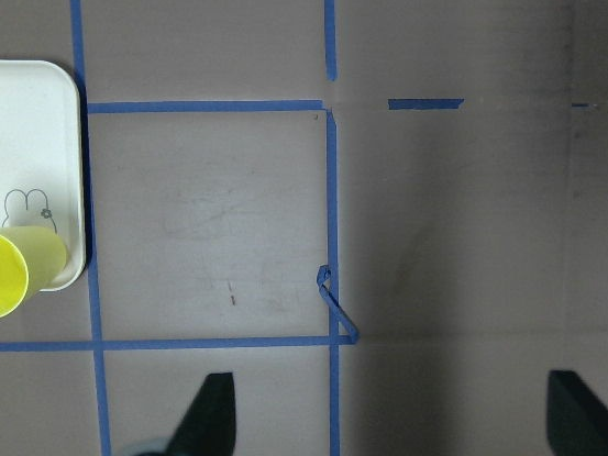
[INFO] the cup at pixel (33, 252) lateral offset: 29.0 centimetres to the left
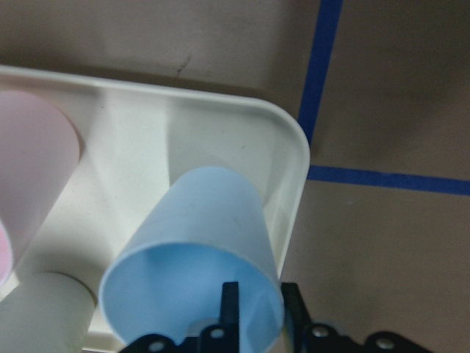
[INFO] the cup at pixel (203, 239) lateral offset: 2.5 centimetres to the left
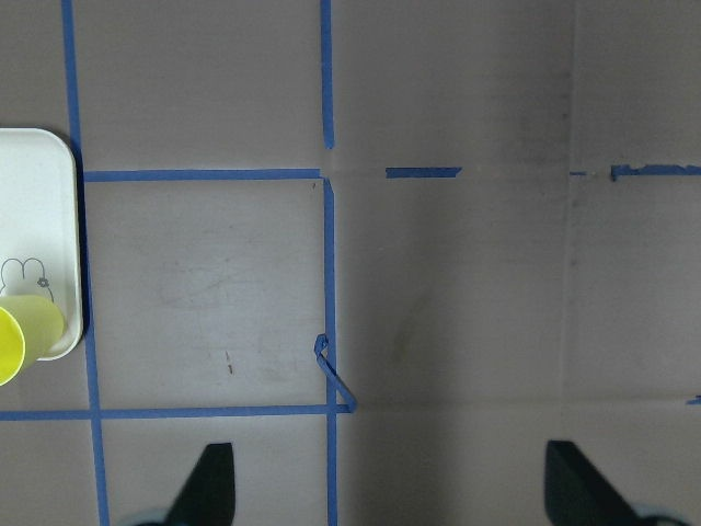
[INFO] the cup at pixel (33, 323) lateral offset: 29.0 centimetres to the left
